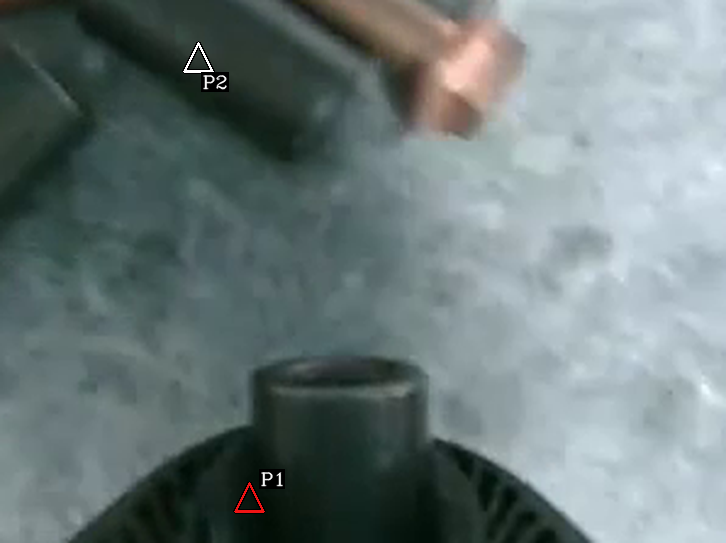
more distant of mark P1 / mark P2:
mark P2
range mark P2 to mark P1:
5.5 centimeters
